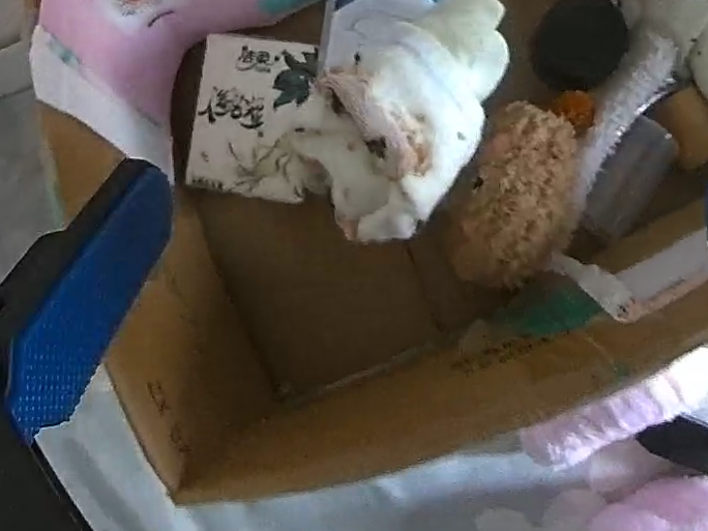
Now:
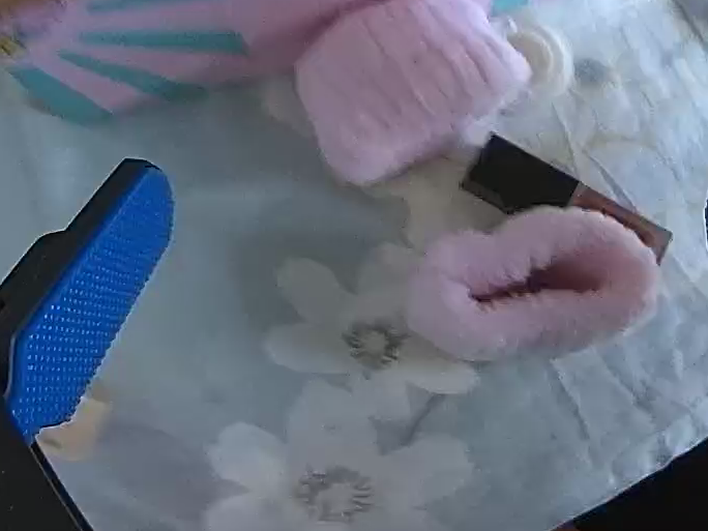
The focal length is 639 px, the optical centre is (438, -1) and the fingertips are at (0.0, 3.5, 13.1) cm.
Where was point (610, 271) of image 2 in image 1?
out of view
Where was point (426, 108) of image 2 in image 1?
[625, 425]
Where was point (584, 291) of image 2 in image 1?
out of view
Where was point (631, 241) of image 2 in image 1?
out of view
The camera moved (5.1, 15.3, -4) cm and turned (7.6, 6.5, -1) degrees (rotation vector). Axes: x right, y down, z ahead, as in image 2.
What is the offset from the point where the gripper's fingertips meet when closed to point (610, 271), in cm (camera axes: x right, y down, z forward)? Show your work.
Match in image 1: out of view, so can't triangulate
Estimated depth: about 19.1 cm
Right of the camera: about 5.6 cm
Down from the camera: about 9.0 cm
From the fingertips = (right, down, depth) - fingertips = (5.6, 9.0, 19.1) - (0.0, 3.5, 13.1) = (5.6, 5.5, 6.0) cm
Between the fingers? no
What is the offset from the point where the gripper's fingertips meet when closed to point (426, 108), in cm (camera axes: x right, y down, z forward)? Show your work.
Match in image 1: (625, 425)
Lens distortion: too large to triangulate
Estimated depth: about 22.4 cm
Right of the camera = (x - centre x) * depth / focal length = (426 - 438) * 22.4 / 639 = -0.4 cm
Down from the camera = (y - centre y) * depth / focal length = (108 - (-1)) * 22.4 / 639 = 3.8 cm
From the fingertips = (right, down, depth) - fingertips = (-0.4, 3.8, 22.4) - (0.0, 3.5, 13.1) = (-0.4, 0.3, 9.3) cm
Between the fingers? no
